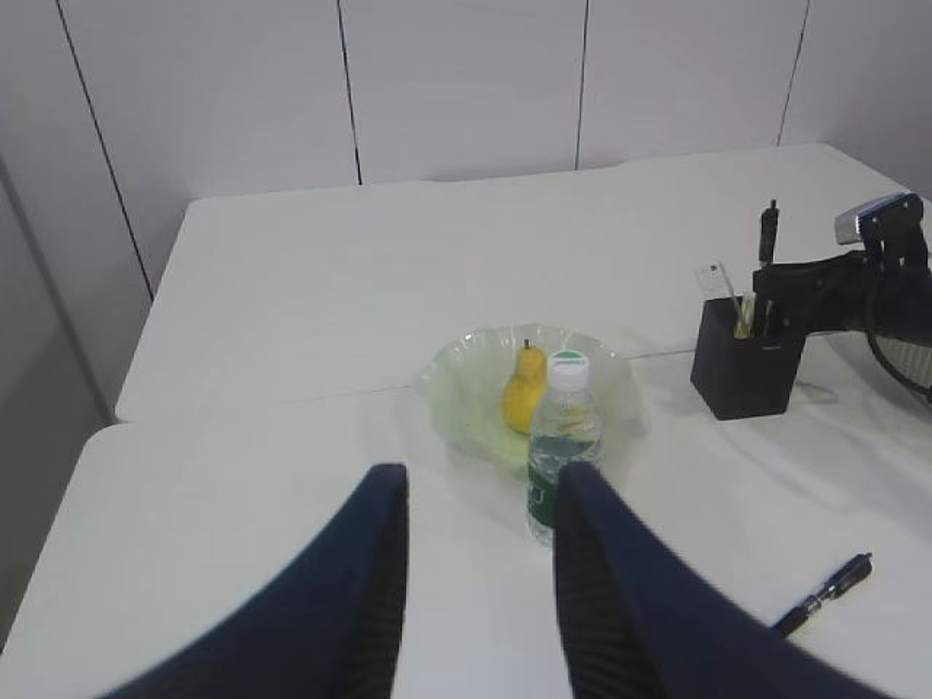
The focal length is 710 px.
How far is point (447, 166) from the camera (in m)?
1.29
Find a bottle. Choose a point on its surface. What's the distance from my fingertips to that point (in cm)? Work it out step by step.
Where the fingertips would meet: at (480, 513), depth ≈ 12.0 cm
Bottle: at (564, 425), depth ≈ 54.5 cm
Ahead = object depth − fingertip depth = 54.5 − 12.0 = 42.5 cm
Right of the fingertips ≈ 7.2 cm
Down from the fingertips ≈ 4.5 cm
Straight-line distance = √(ahead² + right² + down²) = √(42.5² + 7.2² + 4.5²) = 43.3 cm
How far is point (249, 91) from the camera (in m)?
1.16
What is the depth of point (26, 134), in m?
1.14
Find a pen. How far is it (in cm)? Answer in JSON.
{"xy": [859, 567], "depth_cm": 57.3}
